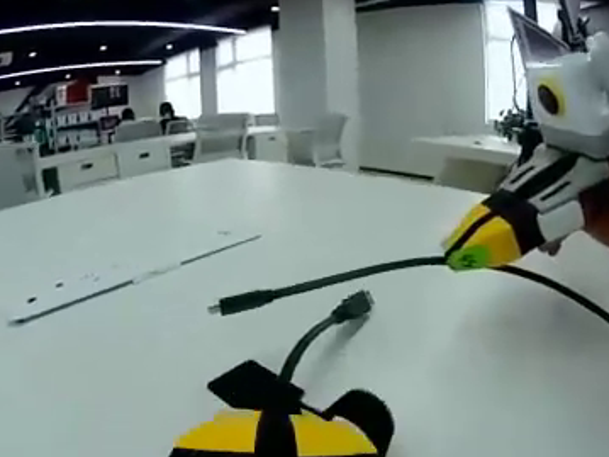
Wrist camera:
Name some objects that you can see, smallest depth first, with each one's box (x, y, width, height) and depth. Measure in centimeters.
1. white desk: [412, 134, 107, 58]; 178.5 cm
2. office chair: [193, 114, 58, 49]; 246.9 cm
3. office chair: [288, 112, 58, 56]; 337.5 cm
4. office chair: [114, 119, 47, 24]; 353.7 cm

